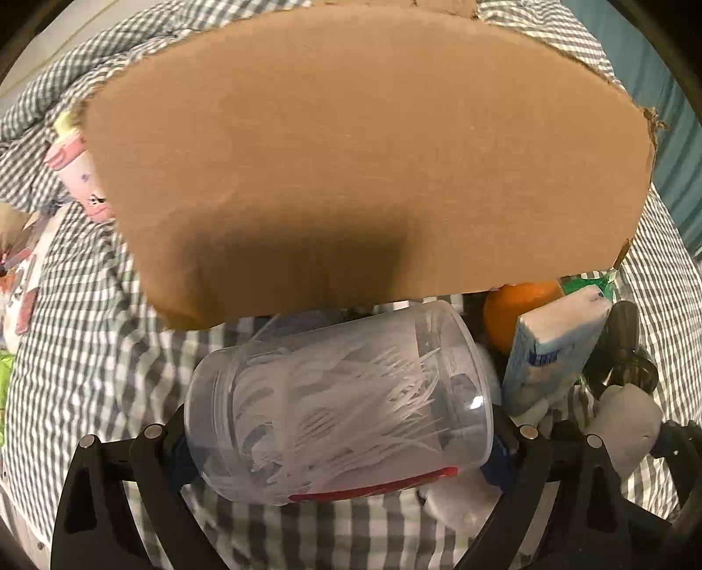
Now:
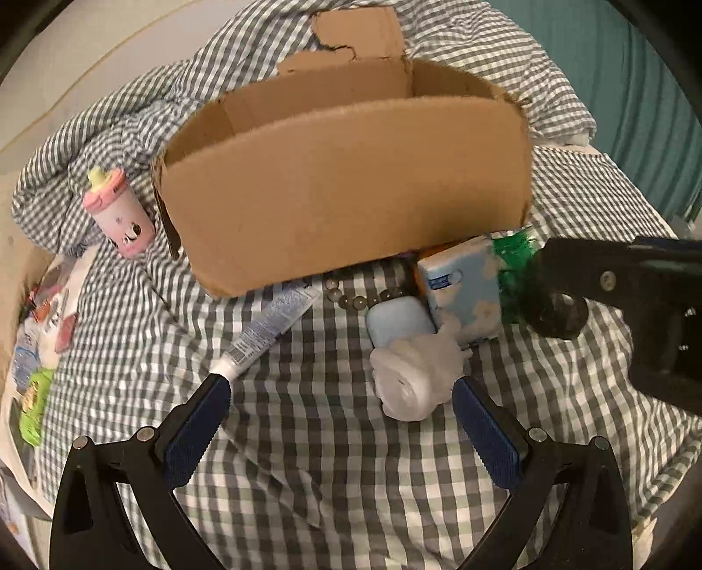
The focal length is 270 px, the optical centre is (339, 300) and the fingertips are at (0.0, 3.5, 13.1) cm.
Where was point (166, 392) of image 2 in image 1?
[122, 430]
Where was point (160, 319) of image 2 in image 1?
[115, 323]
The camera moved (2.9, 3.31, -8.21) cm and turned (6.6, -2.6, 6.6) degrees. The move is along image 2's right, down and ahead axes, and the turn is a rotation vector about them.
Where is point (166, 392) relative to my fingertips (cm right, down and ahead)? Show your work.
Same point in image 1: (122, 430)
Lens distortion: too large to triangulate
Depth ~ 20.0 cm
Right of the camera ~ -15.8 cm
Down from the camera ~ 8.4 cm
Offset = (right, down, depth) - fingertips = (-15.8, 8.4, 20.0) - (0.0, 3.5, 13.1) = (-15.8, 4.9, 6.9) cm
Between the fingers? no
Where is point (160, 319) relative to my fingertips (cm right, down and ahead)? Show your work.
Same point in image 1: (115, 323)
Lens distortion: too large to triangulate
Depth ~ 22.9 cm
Right of the camera ~ -18.0 cm
Down from the camera ~ 2.0 cm
Offset = (right, down, depth) - fingertips = (-18.0, 2.0, 22.9) - (0.0, 3.5, 13.1) = (-18.0, -1.5, 9.8) cm
Between the fingers? no
